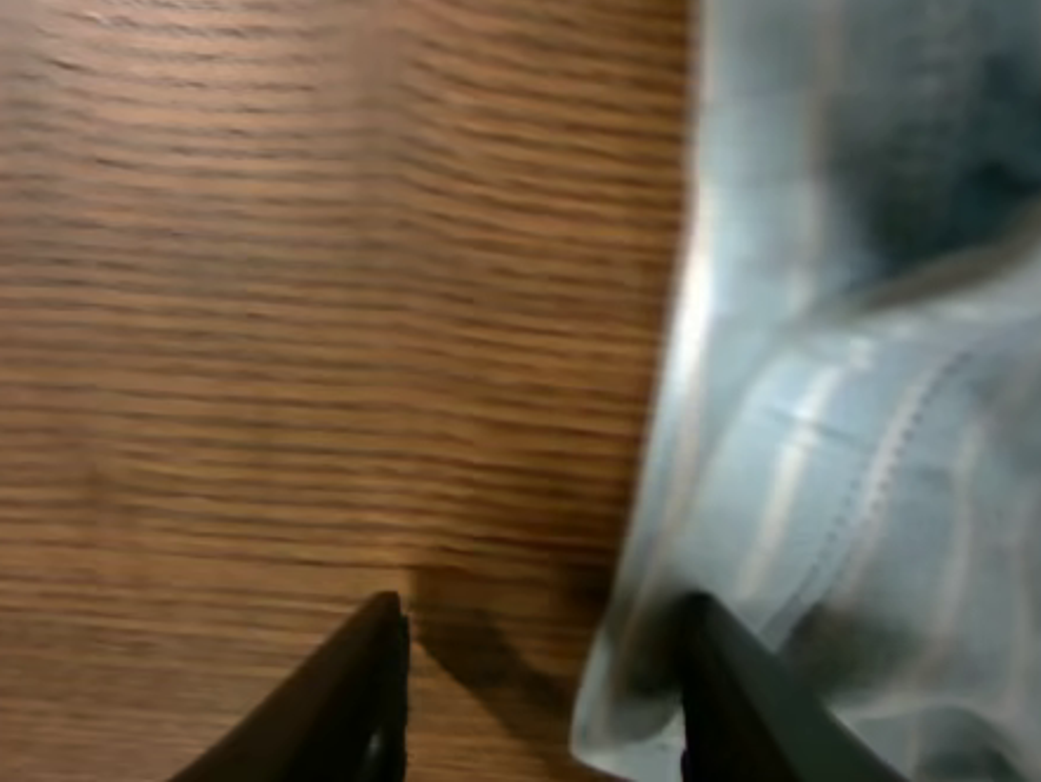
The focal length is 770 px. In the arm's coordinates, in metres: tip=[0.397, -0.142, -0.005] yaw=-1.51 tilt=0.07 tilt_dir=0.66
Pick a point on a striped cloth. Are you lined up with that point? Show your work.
Striped cloth: at (969, 486)
Where the gripper would land: (545, 602)
Offset right in the image ≈ 0.048 m
Offset up in the image ≈ 0.021 m
Image right, in the arm's axes = (cos(yaw), sin(yaw)) = (cos(-1.51), sin(-1.51)) = (0.061, -0.998)
Image up, in the arm's axes = (-sin(yaw), cos(yaw)) = (0.998, 0.061)
Move = offset right × image right + offset up × image up = 0.048 × (0.061, -0.998) + 0.021 × (0.998, 0.061) = (0.024, -0.047) m
Goal = tip + move = (0.397, -0.142) + (0.024, -0.047) = (0.421, -0.189) m
Length of the move = √(0.024² + (-0.047)²) = 0.053 m
Lined up (within 0.02 m)? 0.053 ≥ 0.02, so no
